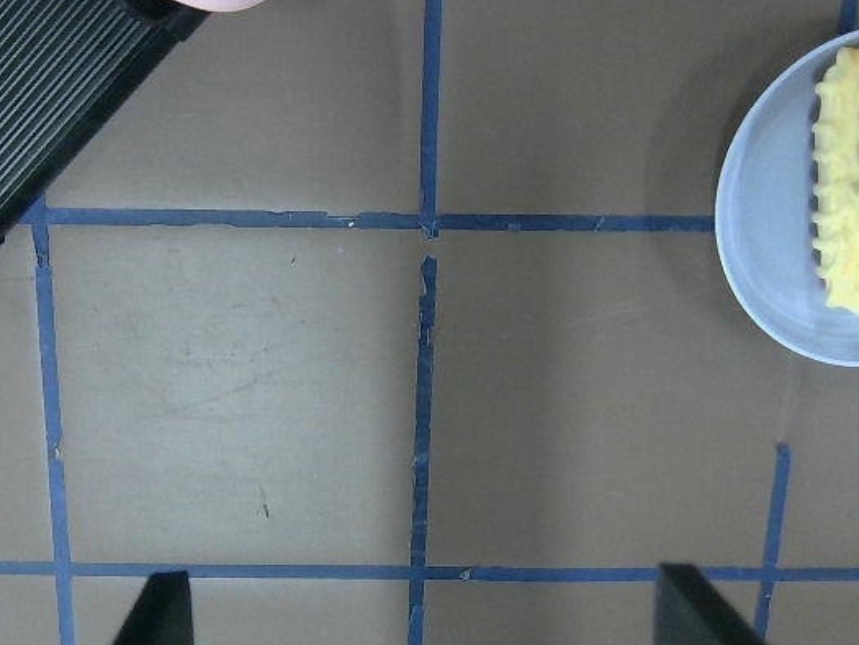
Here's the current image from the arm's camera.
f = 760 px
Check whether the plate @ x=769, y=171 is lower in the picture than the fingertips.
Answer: No.
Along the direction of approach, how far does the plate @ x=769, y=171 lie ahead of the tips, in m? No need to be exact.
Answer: The plate @ x=769, y=171: 0.31 m.
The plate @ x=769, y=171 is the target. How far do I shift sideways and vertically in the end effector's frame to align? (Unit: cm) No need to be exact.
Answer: You'd move 23 cm right and 11 cm up.
